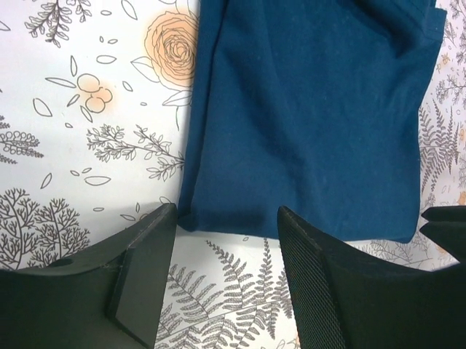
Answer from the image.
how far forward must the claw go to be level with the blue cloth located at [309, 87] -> Roughly 85 millimeters.
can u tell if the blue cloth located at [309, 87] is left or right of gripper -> Right, I think.
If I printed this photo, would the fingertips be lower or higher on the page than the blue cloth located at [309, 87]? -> In the photo, the fingertips appear lower than the blue cloth located at [309, 87].
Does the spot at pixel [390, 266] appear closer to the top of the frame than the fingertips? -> No.
